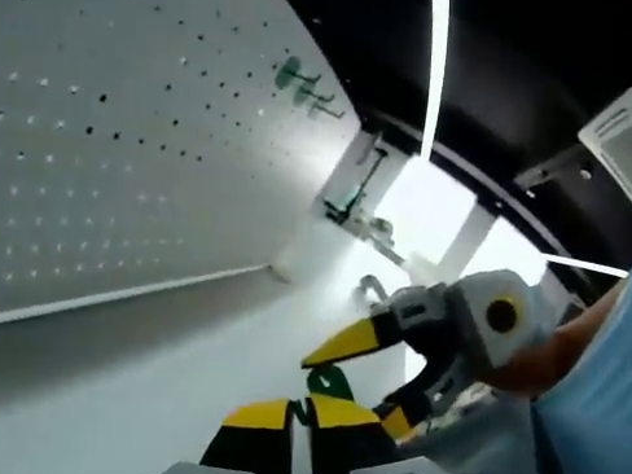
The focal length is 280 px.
**how far away is the green plate located at (x=327, y=380) from the white table located at (x=135, y=394)
(in mm)**
172

**Which lies at a shorter distance from the camera: the white table located at (x=135, y=394) or the green plate located at (x=327, y=380)?**
green plate

**Seen from the camera, which is farther off, pixel (x=187, y=361) or pixel (x=260, y=175)?**
pixel (x=260, y=175)

**How far from the camera would you say pixel (x=134, y=293) is in mm?**
273

**Please tell me the depth of pixel (x=327, y=337) as seen from the camera. (in mm)**
465

